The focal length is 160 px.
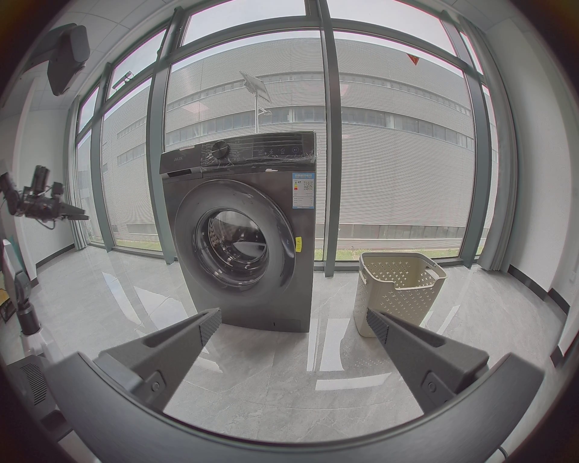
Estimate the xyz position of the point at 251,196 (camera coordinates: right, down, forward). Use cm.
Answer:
(-12.3, -10.9, 48.7)

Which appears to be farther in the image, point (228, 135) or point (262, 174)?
point (228, 135)

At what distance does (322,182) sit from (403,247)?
0.869 metres

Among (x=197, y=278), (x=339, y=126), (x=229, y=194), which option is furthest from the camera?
(x=339, y=126)

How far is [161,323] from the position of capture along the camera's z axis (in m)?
0.649

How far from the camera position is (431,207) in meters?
1.006

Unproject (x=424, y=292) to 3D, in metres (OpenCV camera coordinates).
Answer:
(0.550, 0.251, 0.492)

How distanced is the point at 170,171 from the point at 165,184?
0.068 metres

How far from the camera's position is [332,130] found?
828 mm

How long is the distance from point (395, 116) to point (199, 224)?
1.376 meters

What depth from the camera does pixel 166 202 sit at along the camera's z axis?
524mm

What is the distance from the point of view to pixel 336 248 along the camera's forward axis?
1179 millimetres

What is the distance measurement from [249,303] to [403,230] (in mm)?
1220

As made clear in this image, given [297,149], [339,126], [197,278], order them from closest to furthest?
[297,149], [197,278], [339,126]

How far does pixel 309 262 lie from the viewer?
0.538m

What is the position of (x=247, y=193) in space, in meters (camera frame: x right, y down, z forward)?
(-0.135, -0.121, 0.484)

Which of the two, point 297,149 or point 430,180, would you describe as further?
point 430,180

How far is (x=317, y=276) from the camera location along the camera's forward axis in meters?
1.158

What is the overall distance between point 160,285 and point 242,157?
120.8 cm

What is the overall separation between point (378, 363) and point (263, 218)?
2.472 ft

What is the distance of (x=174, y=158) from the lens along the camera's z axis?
463mm

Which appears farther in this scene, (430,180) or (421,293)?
(430,180)

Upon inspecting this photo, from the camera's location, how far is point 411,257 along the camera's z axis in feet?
2.283
